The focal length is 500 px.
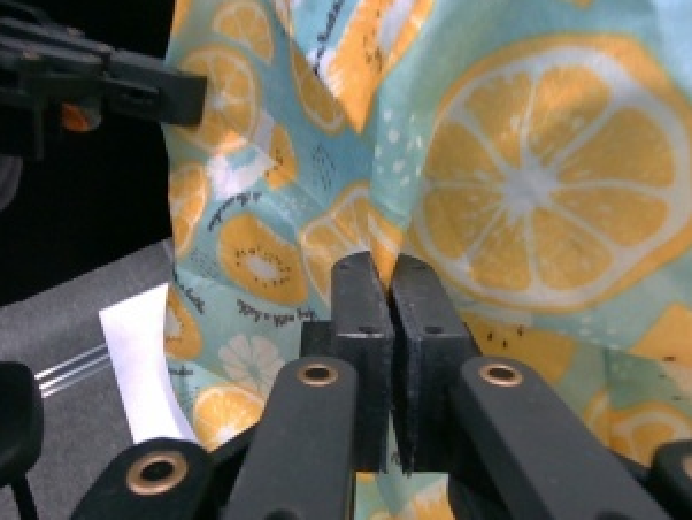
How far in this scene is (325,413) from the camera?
0.062 meters

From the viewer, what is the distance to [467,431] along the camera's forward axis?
0.069 metres

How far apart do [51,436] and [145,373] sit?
97.3 centimetres

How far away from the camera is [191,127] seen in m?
0.227

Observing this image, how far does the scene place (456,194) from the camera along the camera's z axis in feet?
0.416

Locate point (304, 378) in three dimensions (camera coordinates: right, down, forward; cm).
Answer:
(-0.6, 1.7, 7.0)

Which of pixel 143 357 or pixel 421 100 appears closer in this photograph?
pixel 421 100

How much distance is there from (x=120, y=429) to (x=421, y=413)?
1.183 meters

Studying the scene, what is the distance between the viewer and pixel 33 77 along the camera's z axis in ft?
0.638

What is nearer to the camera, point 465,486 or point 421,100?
point 465,486

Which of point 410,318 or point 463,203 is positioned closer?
point 410,318

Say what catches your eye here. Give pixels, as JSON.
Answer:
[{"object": "cloth", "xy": [564, 180]}]

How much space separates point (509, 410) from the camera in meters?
0.062

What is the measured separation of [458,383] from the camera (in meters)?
0.071

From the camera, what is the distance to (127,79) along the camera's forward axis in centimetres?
21.5

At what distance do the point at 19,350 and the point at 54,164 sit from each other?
0.514 metres

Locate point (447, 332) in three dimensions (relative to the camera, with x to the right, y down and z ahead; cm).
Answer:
(1.6, 1.2, 8.0)

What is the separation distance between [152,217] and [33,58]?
3.897ft
